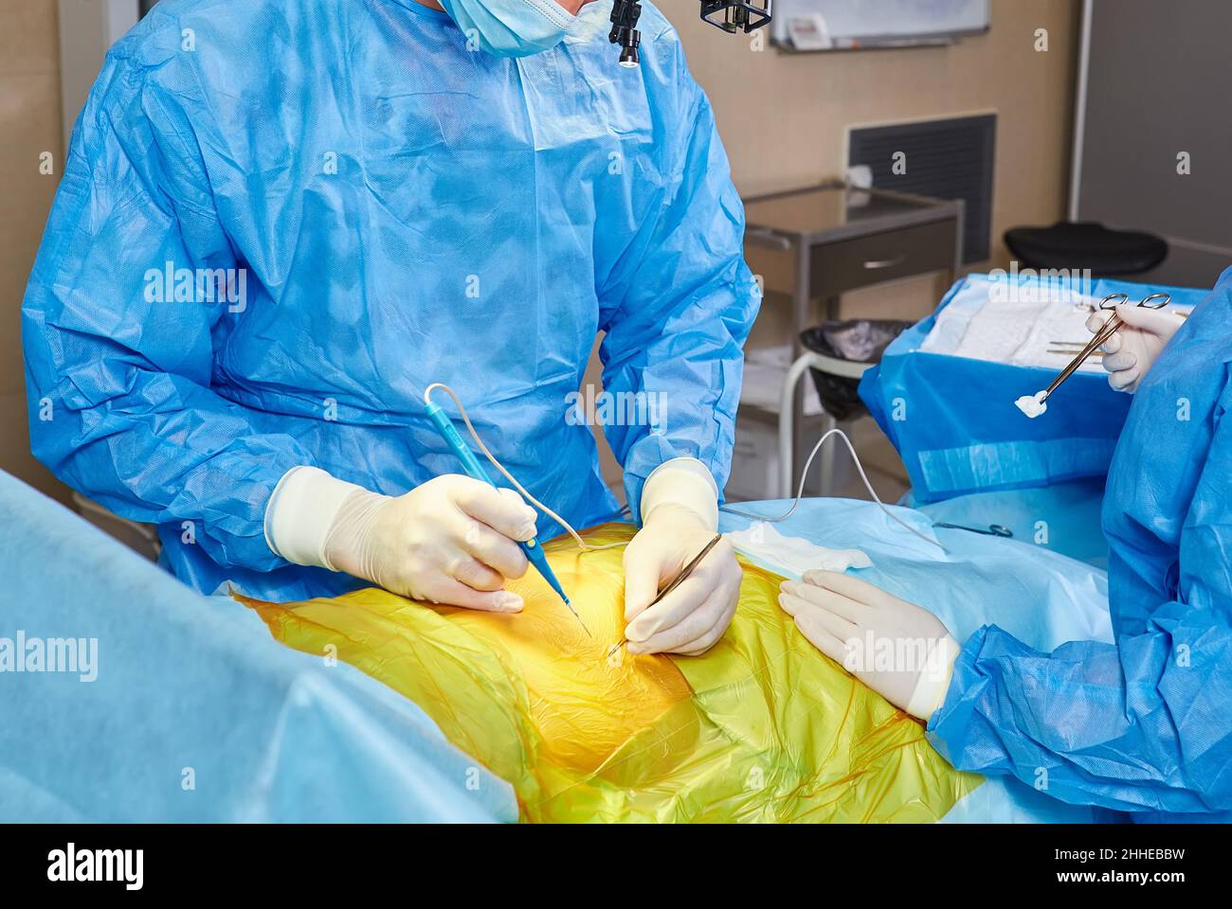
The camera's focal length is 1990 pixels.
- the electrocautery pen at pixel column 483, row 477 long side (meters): 0.21
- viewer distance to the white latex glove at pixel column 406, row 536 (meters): 1.45
